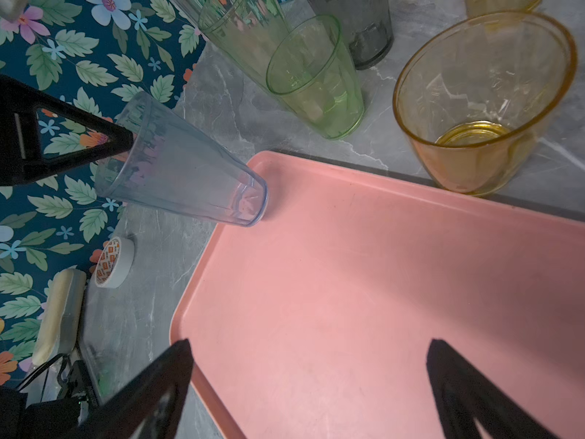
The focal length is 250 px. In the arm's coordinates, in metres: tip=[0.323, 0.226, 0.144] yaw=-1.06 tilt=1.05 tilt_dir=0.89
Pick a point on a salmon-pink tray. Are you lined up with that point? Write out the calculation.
Salmon-pink tray: at (375, 264)
Where the gripper would land if lowered vertically: (393, 348)
Offset right in the picture ≈ -0.005 m
Offset up in the picture ≈ 0.062 m
Picture right, in the arm's axes = (cos(yaw), sin(yaw)) = (cos(-1.06), sin(-1.06)) = (0.489, -0.872)
Picture up, in the arm's axes = (-sin(yaw), cos(yaw)) = (0.872, 0.489)
Move = offset right × picture right + offset up × picture up = -0.005 × (0.489, -0.872) + 0.062 × (0.872, 0.489) = (0.052, 0.035) m
Target = tip + move = (0.323, 0.226) + (0.052, 0.035) = (0.375, 0.261) m
Length of the move = √(0.052² + 0.035²) = 0.063 m
Lined up (within 0.02 m)? 0.063 ≥ 0.02, so no
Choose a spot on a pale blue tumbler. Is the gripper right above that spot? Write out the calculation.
Pale blue tumbler: at (180, 174)
Where the gripper would land if lowered vertically: (393, 348)
Offset right in the picture ≈ -0.117 m
Offset up in the picture ≈ 0.118 m
Picture right, in the arm's axes = (cos(yaw), sin(yaw)) = (cos(-1.06), sin(-1.06)) = (0.489, -0.872)
Picture up, in the arm's axes = (-sin(yaw), cos(yaw)) = (0.872, 0.489)
Move = offset right × picture right + offset up × picture up = -0.117 × (0.489, -0.872) + 0.118 × (0.872, 0.489) = (0.046, 0.160) m
Target = tip + move = (0.323, 0.226) + (0.046, 0.160) = (0.369, 0.386) m
Length of the move = √(0.046² + 0.160²) = 0.166 m
Lined up (within 0.02 m)? 0.166 ≥ 0.02, so no
